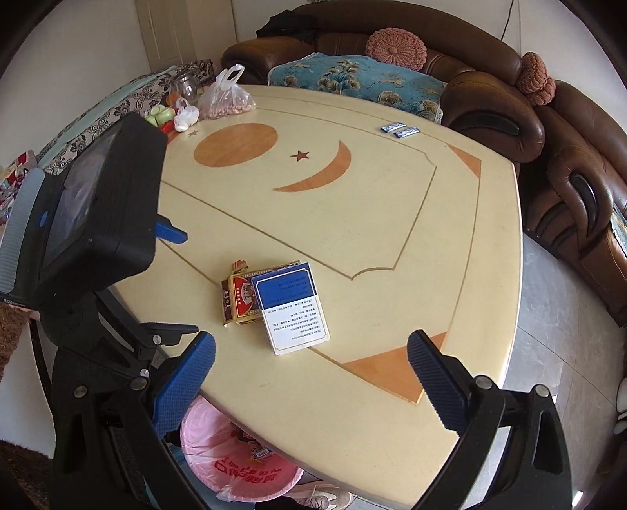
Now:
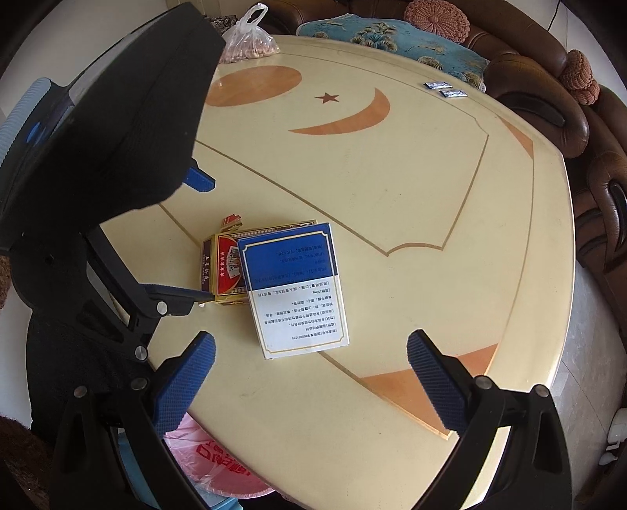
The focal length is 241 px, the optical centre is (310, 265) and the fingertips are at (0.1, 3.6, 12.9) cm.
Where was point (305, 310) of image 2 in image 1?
[299, 319]
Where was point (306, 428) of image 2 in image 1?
[308, 404]
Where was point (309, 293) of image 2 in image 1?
[300, 307]
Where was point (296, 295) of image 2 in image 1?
[292, 310]
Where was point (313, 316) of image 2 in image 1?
[304, 322]
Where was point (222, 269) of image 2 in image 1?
[239, 299]
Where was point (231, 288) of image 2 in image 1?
[247, 311]
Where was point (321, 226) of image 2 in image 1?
[303, 265]
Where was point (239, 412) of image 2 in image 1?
[259, 398]
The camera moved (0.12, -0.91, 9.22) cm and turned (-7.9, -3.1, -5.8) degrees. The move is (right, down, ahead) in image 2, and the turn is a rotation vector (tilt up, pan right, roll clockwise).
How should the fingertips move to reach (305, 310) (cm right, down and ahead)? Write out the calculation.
Same point in image 1: (299, 319)
Lens distortion: small
With the camera's turn undone = (299, 319) rotated by (7.9, 3.1, 5.8) degrees = (309, 284)
Disparity in y = 284 - 310 = -26 px
Pixels from centre = 284 - 265 = 19 px
Depth = (focal length · move down - pixels from centre · move ahead) / disparity = (241 · (-0.91) - 19 · 9.22) / (-26) = (-219.31 - 175.18) / (-26) = -394.49 / (-26) = 15.2 cm
Right of the camera = (x - centre x) · depth / focal length = (305 - 310) · 15.2 / 241 = -0.3 cm
Down from the camera = (y - centre y) · depth / focal length = (310 - 265) · 15.2 / 241 = 2.8 cm
Offset = (right, down, depth) - fingertips = (-0.3, 2.8, 15.2) - (0.1, 3.6, 12.9) = (-0.4, -0.8, 2.3) cm
Is that point where the fingertips would close? no
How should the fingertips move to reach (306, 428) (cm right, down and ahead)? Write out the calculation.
Same point in image 1: (308, 404)
Lens distortion: too large to triangulate
Estimated depth ≈ 15.5 cm
Right of the camera ≈ -0.3 cm
Down from the camera ≈ 12.6 cm
Offset = (right, down, depth) - fingertips = (-0.3, 12.6, 15.5) - (0.1, 3.6, 12.9) = (-0.4, 9.0, 2.6) cm
Is that point where the fingertips would close? no
